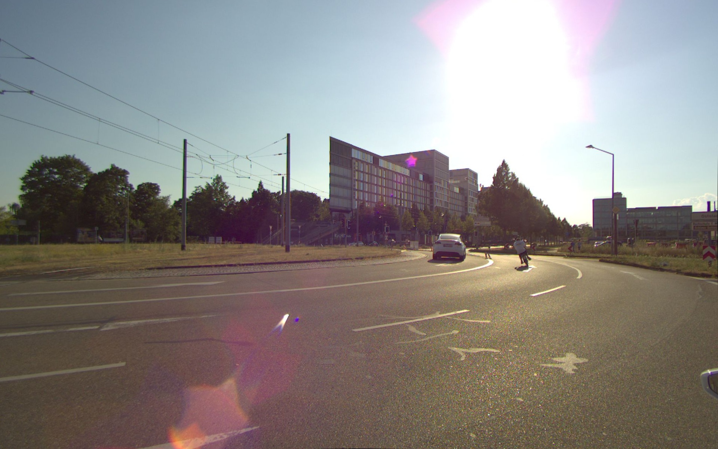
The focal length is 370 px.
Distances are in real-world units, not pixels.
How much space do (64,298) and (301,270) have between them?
6.94 metres

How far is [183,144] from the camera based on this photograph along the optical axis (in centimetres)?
2961

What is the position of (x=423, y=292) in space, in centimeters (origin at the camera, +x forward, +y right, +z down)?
(890, 151, 152)

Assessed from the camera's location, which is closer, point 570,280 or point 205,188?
point 570,280

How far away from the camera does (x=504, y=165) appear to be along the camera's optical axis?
2540 inches

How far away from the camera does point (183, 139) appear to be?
29632 millimetres

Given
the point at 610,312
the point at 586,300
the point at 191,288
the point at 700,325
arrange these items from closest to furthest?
the point at 700,325, the point at 610,312, the point at 586,300, the point at 191,288

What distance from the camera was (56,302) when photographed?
7388mm

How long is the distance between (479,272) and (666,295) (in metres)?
5.61

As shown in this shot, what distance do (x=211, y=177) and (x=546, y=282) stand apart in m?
70.3

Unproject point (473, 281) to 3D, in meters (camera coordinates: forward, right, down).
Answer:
(11.42, 3.48, 1.60)

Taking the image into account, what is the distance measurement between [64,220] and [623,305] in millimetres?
95170

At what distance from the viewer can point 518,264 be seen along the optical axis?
61.0 ft

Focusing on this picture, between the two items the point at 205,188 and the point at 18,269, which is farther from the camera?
the point at 205,188

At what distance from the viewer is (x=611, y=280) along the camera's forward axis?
487 inches

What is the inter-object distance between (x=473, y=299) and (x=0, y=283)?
38.9ft

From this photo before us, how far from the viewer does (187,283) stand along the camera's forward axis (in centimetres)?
985

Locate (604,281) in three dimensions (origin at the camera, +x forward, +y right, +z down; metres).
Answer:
(12.14, 8.01, 1.71)

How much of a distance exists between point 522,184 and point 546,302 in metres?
60.2

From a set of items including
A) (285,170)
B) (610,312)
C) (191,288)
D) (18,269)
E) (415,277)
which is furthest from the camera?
(285,170)

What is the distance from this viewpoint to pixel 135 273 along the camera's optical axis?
11729 mm

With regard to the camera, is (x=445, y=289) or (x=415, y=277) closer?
(x=445, y=289)

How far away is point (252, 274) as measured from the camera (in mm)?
11933
